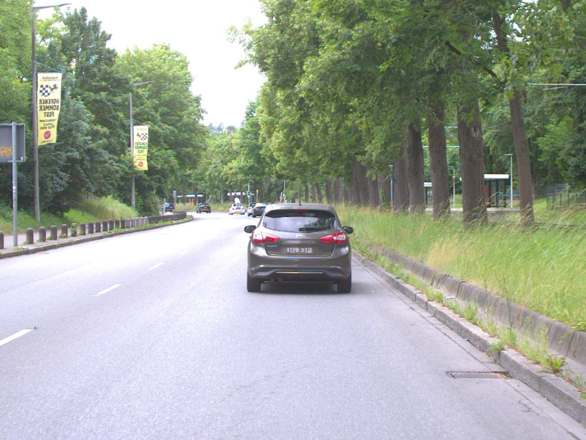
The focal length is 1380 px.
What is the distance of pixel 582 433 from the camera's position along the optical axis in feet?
30.3

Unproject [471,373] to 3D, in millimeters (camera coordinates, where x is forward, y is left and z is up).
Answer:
(12496, -1616, -1385)

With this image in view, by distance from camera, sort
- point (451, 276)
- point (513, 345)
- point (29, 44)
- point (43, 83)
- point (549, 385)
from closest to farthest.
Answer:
1. point (549, 385)
2. point (513, 345)
3. point (451, 276)
4. point (43, 83)
5. point (29, 44)

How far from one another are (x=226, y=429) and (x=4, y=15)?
202ft

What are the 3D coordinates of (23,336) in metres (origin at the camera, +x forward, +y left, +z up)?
(15.37, 3.01, -1.29)

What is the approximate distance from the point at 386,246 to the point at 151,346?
2342cm

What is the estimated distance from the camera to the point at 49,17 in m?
77.5

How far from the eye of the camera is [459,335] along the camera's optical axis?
1612 cm

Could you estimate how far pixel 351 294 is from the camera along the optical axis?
22.8 m

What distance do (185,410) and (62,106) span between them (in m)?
60.4

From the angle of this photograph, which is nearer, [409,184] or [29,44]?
[409,184]

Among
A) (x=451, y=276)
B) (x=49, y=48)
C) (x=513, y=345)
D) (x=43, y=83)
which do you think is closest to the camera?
(x=513, y=345)

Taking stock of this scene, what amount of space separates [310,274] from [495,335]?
25.0 feet

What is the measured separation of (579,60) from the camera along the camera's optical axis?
63.2ft

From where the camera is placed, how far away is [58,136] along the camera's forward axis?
69.2 m

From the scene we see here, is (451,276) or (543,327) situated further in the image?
(451,276)

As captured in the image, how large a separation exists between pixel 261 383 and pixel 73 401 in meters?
1.77

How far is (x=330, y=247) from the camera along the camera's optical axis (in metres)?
22.3

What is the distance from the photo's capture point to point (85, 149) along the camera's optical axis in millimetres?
72084

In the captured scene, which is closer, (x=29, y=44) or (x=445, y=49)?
(x=445, y=49)

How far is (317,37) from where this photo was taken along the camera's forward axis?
33.4 m

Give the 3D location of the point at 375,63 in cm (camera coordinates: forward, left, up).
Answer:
(3265, -195, 369)

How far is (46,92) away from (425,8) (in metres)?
50.6
